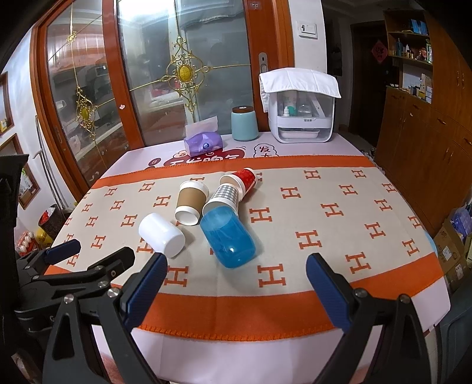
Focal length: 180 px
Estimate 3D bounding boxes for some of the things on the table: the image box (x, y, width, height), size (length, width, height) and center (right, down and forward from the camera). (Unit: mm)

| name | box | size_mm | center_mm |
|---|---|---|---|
| blue plastic cup | [200, 206, 56, 62] | [101, 63, 62] | [-15, 86, 315] |

